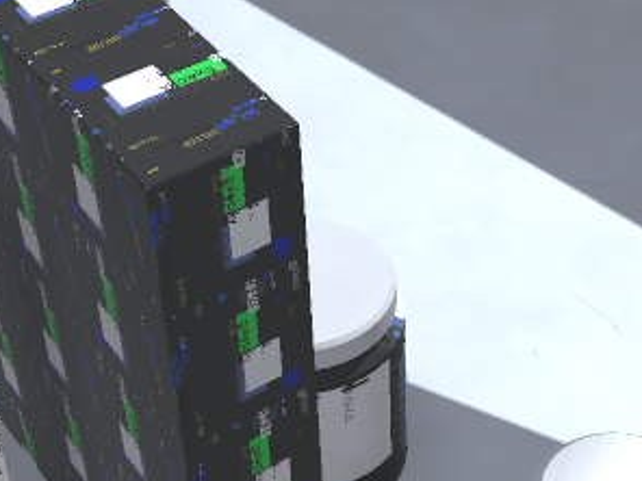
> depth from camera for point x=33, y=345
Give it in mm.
720
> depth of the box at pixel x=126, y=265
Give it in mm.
570
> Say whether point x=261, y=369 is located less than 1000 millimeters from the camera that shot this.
Yep
